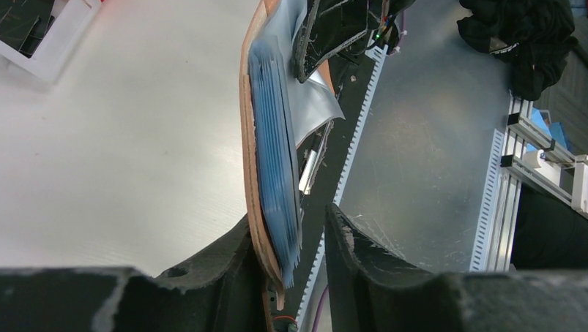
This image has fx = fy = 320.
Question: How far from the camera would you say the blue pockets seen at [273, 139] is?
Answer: 4.3 inches.

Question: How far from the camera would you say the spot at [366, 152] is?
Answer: 22.0 inches.

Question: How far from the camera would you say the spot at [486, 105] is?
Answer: 28.4 inches.

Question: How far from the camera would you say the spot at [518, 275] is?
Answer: 1.3 inches.

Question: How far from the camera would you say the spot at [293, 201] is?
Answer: 4.4 inches.

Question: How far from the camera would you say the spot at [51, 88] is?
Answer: 14.9 inches.

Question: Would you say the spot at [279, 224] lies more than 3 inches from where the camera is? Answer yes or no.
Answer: Yes.

